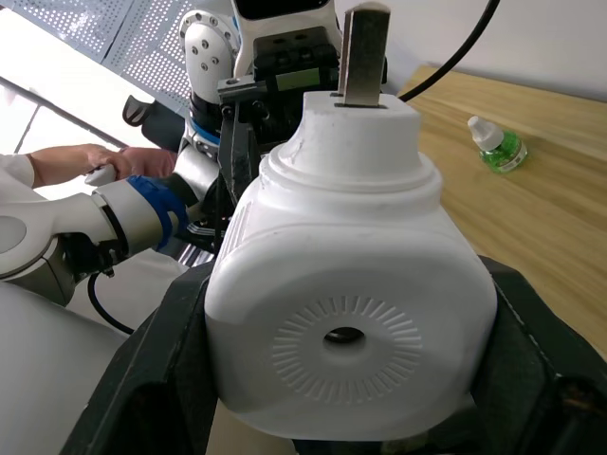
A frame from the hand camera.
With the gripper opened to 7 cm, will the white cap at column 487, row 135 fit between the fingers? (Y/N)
Y
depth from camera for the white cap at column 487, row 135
Close to 43.7 cm.
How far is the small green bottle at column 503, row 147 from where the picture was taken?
44.8 cm, roughly.
